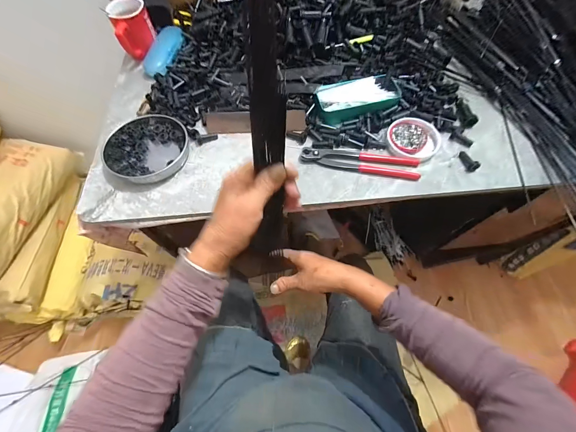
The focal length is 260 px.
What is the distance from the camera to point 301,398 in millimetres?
385

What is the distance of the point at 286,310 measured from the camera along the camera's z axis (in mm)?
1121

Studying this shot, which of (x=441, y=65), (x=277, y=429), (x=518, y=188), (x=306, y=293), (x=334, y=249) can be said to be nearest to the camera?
(x=277, y=429)

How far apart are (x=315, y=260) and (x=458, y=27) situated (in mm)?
647

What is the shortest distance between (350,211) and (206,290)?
1079 millimetres

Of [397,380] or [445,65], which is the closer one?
[397,380]

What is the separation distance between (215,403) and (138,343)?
24.3cm

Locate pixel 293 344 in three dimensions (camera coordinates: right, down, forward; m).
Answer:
(0.018, 0.449, 0.924)

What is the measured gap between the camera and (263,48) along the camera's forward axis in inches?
20.49

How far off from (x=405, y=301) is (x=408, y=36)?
59.1 cm

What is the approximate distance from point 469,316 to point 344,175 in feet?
3.606

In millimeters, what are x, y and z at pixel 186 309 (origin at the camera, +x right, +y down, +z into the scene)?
(-107, 98, 278)

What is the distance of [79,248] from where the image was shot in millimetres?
1098

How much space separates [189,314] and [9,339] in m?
1.436

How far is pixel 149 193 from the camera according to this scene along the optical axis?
44.2 centimetres

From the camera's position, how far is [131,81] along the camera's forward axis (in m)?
0.584

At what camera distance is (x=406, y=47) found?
584 mm

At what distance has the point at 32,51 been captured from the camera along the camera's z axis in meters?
1.115

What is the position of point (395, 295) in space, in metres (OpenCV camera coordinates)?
(0.140, 0.103, 0.343)

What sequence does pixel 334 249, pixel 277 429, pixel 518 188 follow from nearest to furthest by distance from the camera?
1. pixel 277 429
2. pixel 518 188
3. pixel 334 249

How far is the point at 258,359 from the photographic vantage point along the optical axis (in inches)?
19.97

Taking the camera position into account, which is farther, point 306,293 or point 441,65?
point 306,293

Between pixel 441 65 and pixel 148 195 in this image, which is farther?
pixel 441 65
